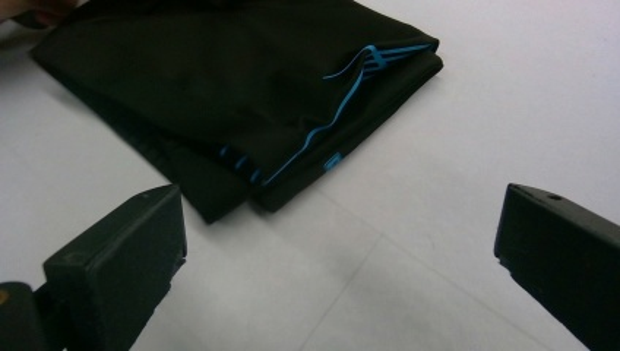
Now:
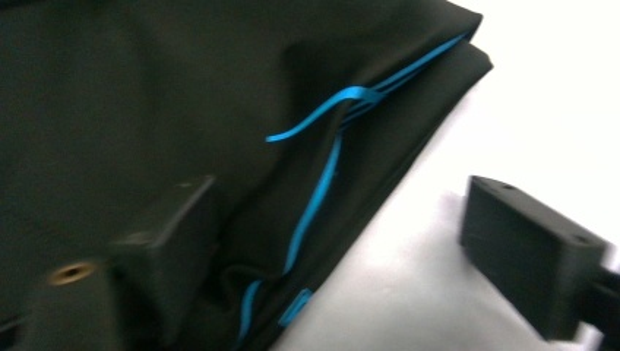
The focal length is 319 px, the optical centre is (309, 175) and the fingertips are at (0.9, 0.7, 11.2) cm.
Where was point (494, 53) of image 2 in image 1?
[445, 62]
